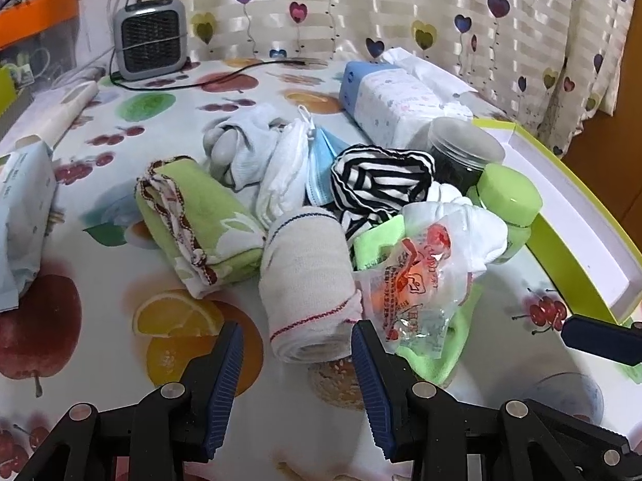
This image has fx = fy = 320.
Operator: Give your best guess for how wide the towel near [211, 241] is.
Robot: Approximately 56 mm
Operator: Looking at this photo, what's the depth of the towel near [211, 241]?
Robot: Approximately 168 mm
